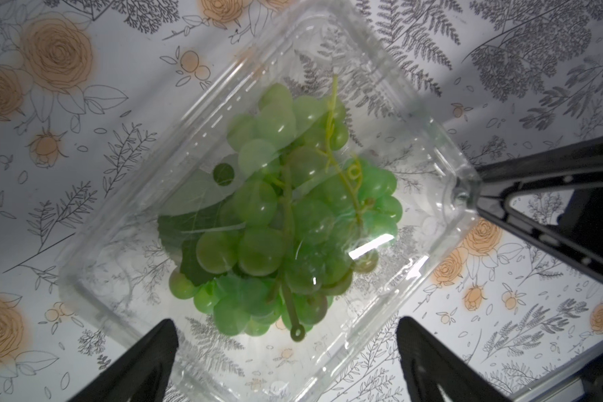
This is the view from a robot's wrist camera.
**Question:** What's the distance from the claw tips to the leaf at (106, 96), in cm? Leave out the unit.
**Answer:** 16.6

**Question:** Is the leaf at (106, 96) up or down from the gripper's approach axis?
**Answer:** up

